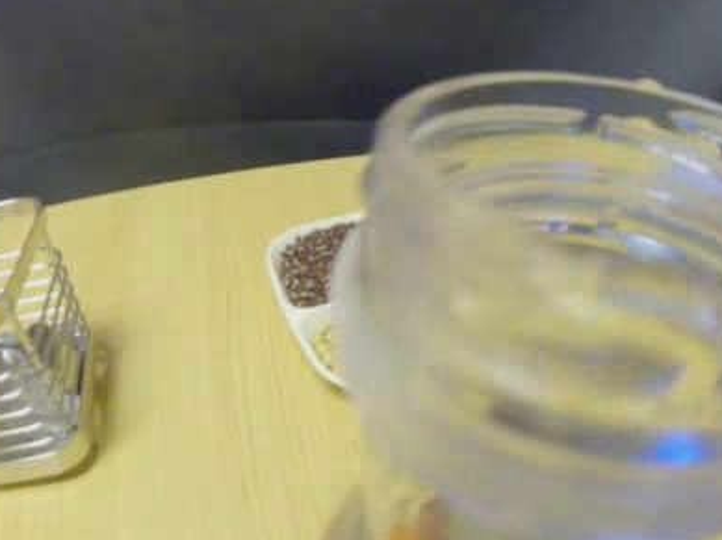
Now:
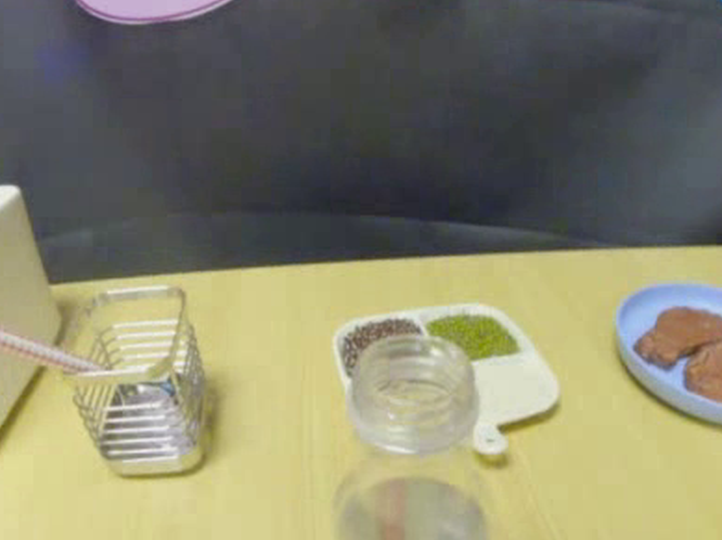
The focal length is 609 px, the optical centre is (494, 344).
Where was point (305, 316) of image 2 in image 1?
[225, 236]
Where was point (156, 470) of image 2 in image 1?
[30, 475]
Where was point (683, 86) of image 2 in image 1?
out of view
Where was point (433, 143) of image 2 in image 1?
[374, 31]
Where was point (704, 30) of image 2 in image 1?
out of view
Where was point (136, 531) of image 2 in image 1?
out of view
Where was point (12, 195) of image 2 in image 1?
out of view
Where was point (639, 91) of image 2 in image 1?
out of view
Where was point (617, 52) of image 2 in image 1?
out of view
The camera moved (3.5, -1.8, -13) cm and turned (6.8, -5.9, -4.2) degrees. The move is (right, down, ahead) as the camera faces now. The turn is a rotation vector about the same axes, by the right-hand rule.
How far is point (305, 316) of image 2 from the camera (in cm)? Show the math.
Same point in image 1: (225, 236)
Lens distortion: too large to triangulate
Depth by eye ≈ 50.9 cm
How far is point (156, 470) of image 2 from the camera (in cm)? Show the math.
Same point in image 1: (30, 475)
Lens distortion: too large to triangulate
Depth by eye ≈ 33.6 cm
